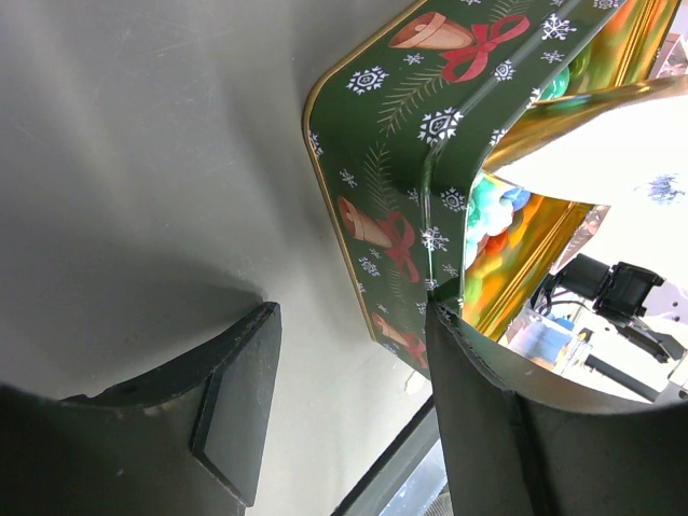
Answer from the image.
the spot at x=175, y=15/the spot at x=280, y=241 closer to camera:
the spot at x=175, y=15
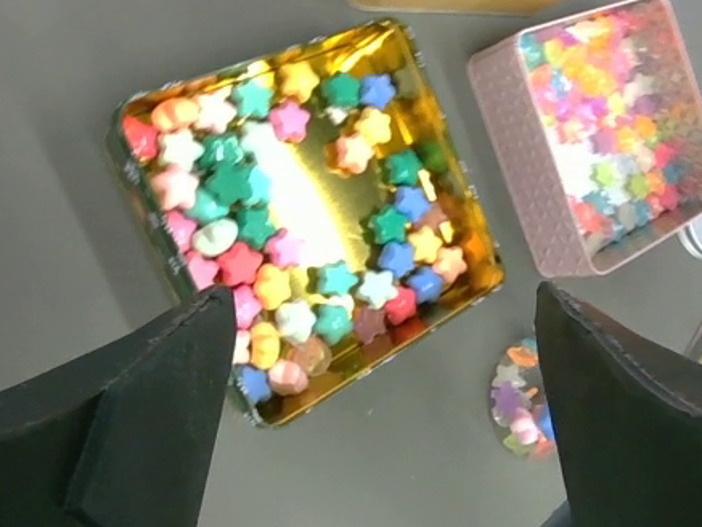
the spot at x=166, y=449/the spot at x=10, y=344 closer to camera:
the spot at x=166, y=449
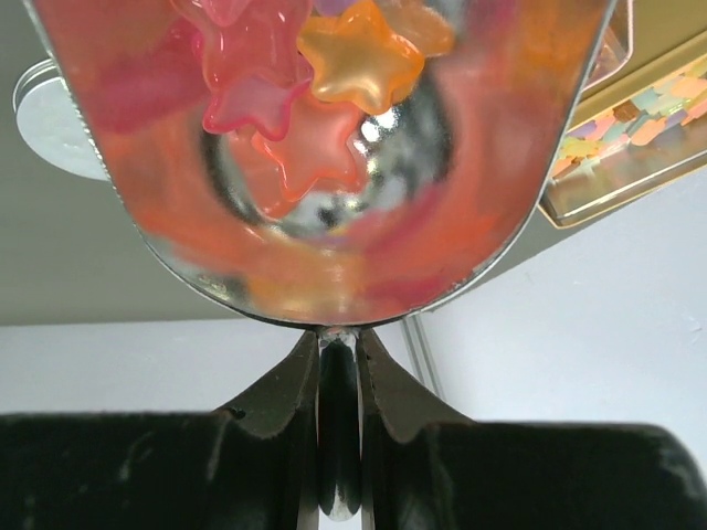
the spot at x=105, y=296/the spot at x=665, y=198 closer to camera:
the spot at x=105, y=296
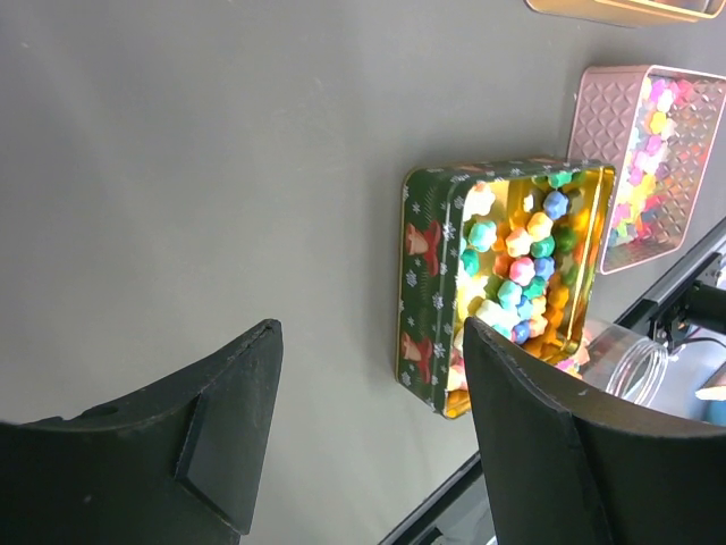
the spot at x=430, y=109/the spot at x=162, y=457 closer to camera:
the spot at x=162, y=457
